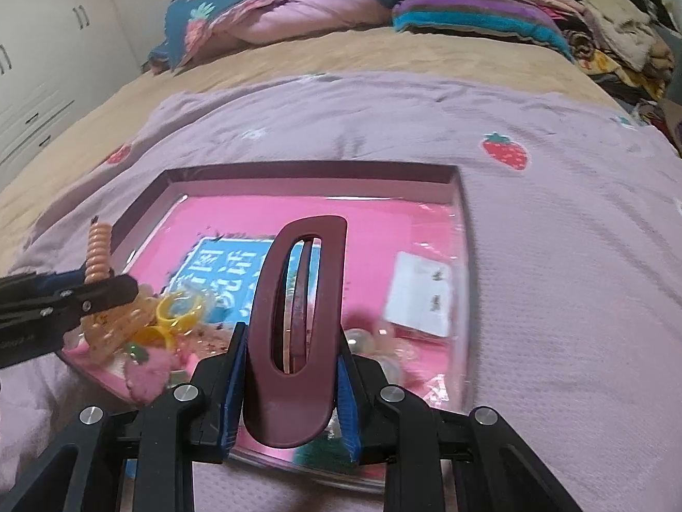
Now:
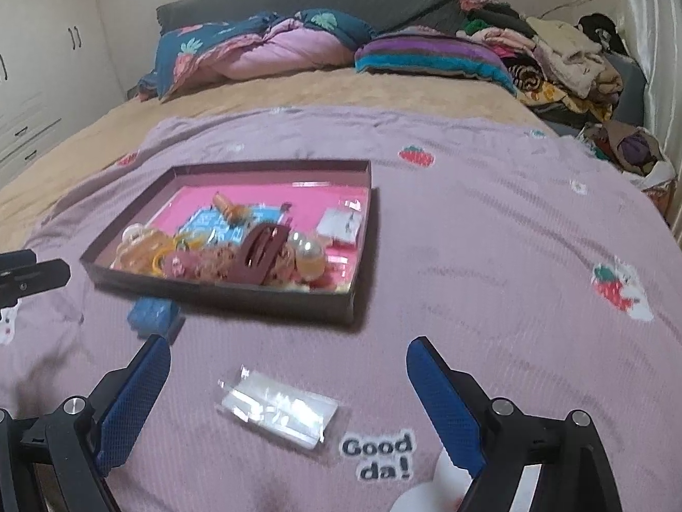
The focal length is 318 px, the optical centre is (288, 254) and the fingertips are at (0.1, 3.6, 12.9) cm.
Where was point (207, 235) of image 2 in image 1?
[206, 299]
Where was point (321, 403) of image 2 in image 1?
out of view
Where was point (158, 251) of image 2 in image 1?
[140, 324]
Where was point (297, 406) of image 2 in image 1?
out of view
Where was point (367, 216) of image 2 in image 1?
[465, 274]
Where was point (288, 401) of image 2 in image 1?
out of view
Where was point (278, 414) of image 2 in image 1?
out of view
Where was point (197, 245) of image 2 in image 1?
[190, 323]
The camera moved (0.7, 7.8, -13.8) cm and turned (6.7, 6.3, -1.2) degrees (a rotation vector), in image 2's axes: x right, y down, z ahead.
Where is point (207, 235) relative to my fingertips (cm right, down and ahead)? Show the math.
Match in image 1: (206, 299)
Lens distortion: small
Corrected for the turn = (206, 299) rotated by (-6.7, -6.3, 1.2) degrees = (164, 338)
Parallax in y = 338 - 235 = 103 px
Pixels from centre = 338 - 254 = 84 px
Depth = (focal length * move down - pixels from centre * move ahead) / parallax = (318 * 7.8 - 84 * (-13.8)) / 103 = (2480.4 - (-1159.2)) / 103 = 3639.6 / 103 = 35.3 cm
Right of the camera: about -9.2 cm
Down from the camera: about -2.2 cm
From the fingertips = (right, down, depth) - fingertips = (-9.2, -2.2, 35.3) - (0.1, 3.6, 12.9) = (-9.3, -5.8, 22.4) cm
If I closed now, would that point be between the fingertips? no
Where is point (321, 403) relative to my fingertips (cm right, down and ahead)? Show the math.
Match in image 1: out of view, so can't triangulate
Depth by eye: about 19.3 cm
Right of the camera: about 2.2 cm
Down from the camera: about 9.9 cm
From the fingertips = (right, down, depth) - fingertips = (2.2, 9.9, 19.3) - (0.1, 3.6, 12.9) = (2.1, 6.3, 6.4) cm
If I closed now, would that point be between the fingertips? no
